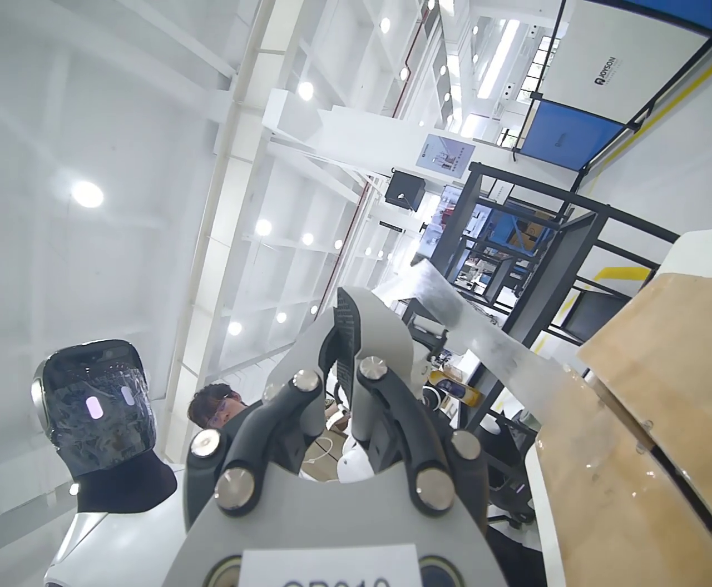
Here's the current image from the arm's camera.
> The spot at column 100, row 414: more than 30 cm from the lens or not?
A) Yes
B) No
A
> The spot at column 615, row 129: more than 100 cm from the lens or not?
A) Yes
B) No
A
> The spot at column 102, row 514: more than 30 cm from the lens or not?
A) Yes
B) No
A
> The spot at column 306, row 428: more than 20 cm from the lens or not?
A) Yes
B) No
B
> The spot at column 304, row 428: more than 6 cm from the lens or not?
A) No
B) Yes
B
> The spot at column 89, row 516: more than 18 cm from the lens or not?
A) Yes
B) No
A
